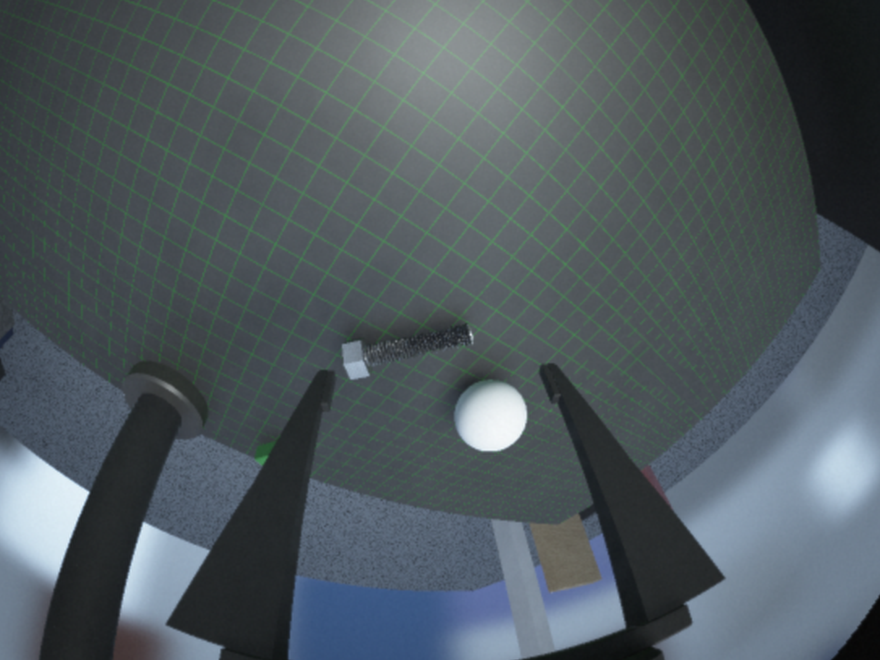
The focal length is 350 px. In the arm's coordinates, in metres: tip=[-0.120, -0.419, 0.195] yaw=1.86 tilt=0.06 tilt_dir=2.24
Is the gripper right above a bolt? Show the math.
Bolt: pixel (401, 349)
Where the gripper would land: (412, 238)
Gap right in the picture ≈ -0.009 m
Gap up in the picture ≈ -0.070 m
Picture right, in the arm's axes = (cos(yaw), sin(yaw)) = (cos(1.86), sin(1.86)) = (-0.285, 0.958)
Picture up, in the arm's axes = (-sin(yaw), cos(yaw)) = (-0.958, -0.285)
Move = gap right × picture right + gap up × picture up = -0.009 × (-0.285, 0.958) + (-0.070) × (-0.958, -0.285) = (0.070, 0.011) m
Target = tip + move = (-0.120, -0.419) + (0.070, 0.011) = (-0.050, -0.408) m
Distance to move = √(0.070² + 0.011²) = 0.071 m
Lined up (within 0.02 m)? 0.071 ≥ 0.02, so no
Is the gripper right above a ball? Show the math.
Ball: pixel (490, 415)
Where the gripper would land: (412, 238)
Gap right in the picture ≈ 0.051 m
Gap up in the picture ≈ -0.113 m
Picture right, in the arm's axes = (cos(yaw), sin(yaw)) = (cos(1.86), sin(1.86)) = (-0.285, 0.958)
Picture up, in the arm's axes = (-sin(yaw), cos(yaw)) = (-0.958, -0.285)
Move = gap right × picture right + gap up × picture up = 0.051 × (-0.285, 0.958) + (-0.113) × (-0.958, -0.285) = (0.094, 0.081) m
Target = tip + move = (-0.120, -0.419) + (0.094, 0.081) = (-0.026, -0.338) m
Distance to move = √(0.094² + 0.081²) = 0.124 m
Lined up (within 0.02 m)? 0.124 ≥ 0.02, so no
